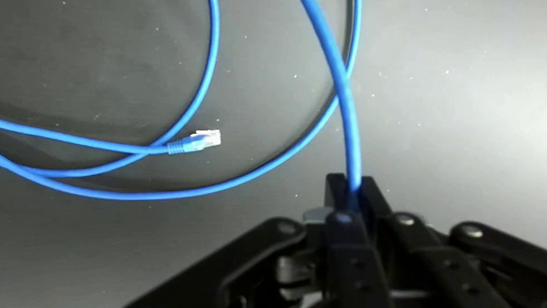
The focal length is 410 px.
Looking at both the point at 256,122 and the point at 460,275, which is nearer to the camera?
the point at 460,275

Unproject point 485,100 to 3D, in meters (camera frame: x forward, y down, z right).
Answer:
(0.367, -0.048, 0.191)

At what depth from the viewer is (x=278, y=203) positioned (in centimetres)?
35.7

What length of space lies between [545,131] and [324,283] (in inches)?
14.20

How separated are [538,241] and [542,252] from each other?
1.198 ft

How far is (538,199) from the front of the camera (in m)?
0.401

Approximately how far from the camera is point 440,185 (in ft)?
1.243

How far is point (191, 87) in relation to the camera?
32.3 centimetres

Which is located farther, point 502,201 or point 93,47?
point 502,201

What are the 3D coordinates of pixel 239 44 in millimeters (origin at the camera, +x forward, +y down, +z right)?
(322, -85, -27)

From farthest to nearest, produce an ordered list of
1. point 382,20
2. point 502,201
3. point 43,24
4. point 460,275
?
point 502,201 → point 382,20 → point 43,24 → point 460,275

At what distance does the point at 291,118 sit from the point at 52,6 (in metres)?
0.194

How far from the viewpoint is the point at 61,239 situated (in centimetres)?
33.3

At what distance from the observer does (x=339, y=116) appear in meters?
0.349

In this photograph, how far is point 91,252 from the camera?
33.9 centimetres

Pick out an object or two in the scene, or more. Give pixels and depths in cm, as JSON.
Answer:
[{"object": "loose plug", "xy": [196, 141], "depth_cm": 32.9}]

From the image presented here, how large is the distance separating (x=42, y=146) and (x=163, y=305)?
10.83 inches

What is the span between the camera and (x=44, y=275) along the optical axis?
337 mm
